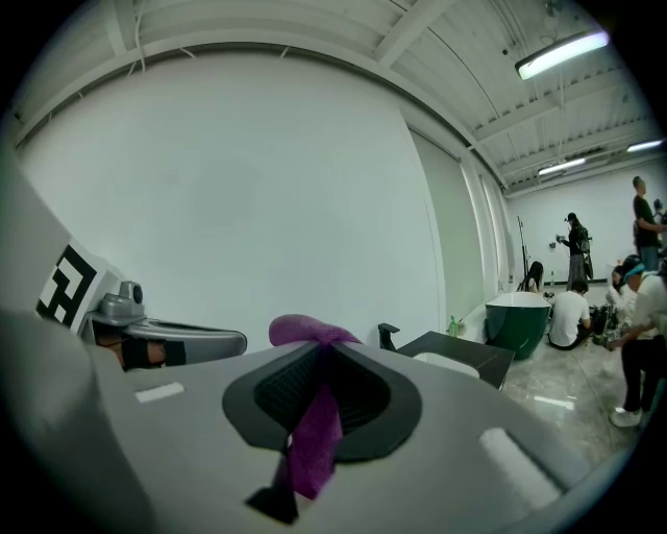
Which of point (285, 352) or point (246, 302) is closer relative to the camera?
point (285, 352)

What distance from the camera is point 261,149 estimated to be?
537mm

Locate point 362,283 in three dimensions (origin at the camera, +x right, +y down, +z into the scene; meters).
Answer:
(0.122, 0.079, 0.666)

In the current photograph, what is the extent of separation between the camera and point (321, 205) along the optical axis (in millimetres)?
624

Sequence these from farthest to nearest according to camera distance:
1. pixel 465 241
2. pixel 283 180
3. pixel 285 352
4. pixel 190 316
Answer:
pixel 465 241 → pixel 283 180 → pixel 190 316 → pixel 285 352

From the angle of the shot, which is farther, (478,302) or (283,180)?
(478,302)

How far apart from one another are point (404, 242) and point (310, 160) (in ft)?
2.05

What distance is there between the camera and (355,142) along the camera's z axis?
0.74 metres

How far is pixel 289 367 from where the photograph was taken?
0.240 ft

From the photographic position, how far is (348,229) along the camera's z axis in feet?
2.18

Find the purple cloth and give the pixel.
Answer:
[311, 438]

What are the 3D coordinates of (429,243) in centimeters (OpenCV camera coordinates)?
(60.4, -13.4, 89.6)

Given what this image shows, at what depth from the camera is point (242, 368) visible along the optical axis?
63 millimetres

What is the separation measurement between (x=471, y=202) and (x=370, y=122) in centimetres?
209.8

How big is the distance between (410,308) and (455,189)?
191.8 cm

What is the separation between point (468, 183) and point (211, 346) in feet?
10.16

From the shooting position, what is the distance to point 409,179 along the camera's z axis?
0.89m

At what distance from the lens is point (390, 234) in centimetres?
76.2
